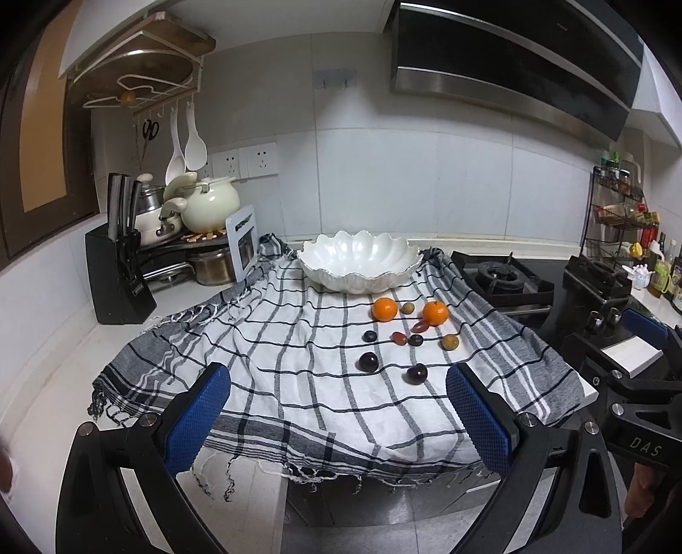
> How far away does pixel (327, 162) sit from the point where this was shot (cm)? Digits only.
64.4
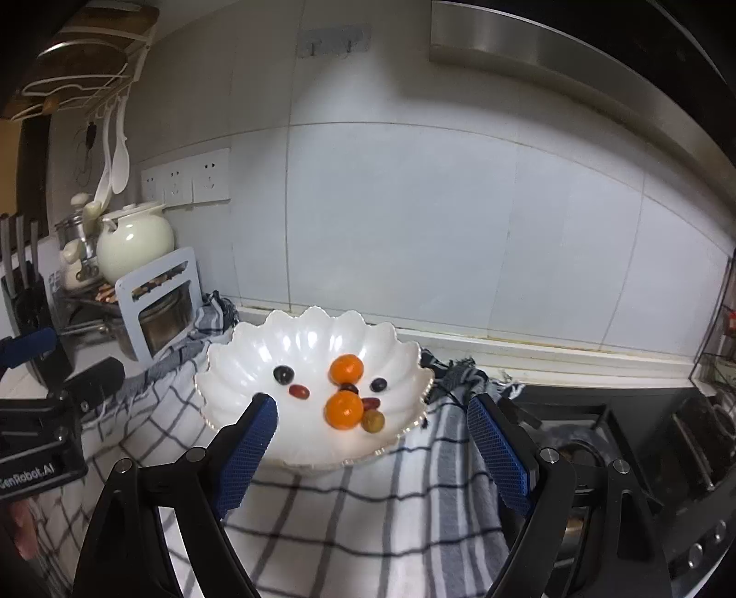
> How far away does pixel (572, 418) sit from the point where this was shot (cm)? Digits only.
27.7
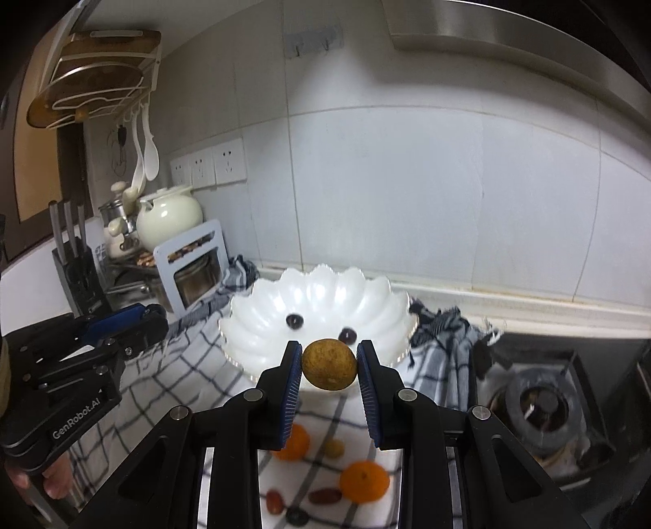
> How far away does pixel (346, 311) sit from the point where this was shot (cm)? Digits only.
44.3
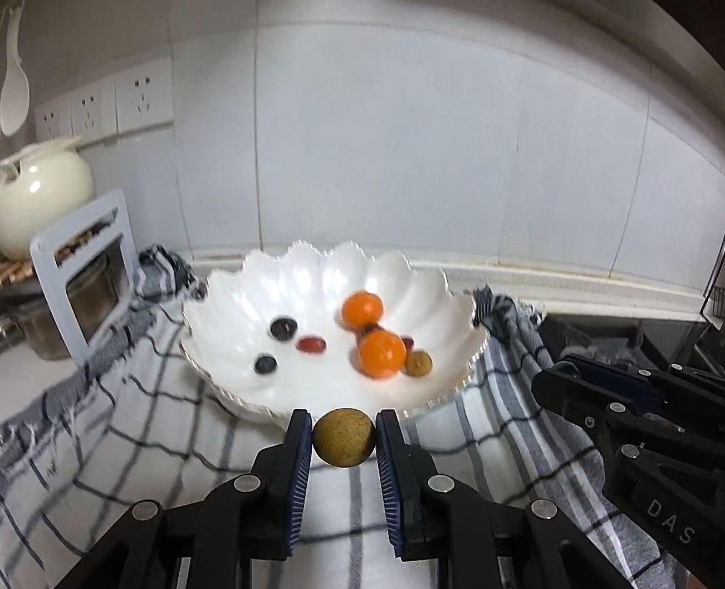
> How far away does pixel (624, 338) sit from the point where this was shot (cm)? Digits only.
34.3
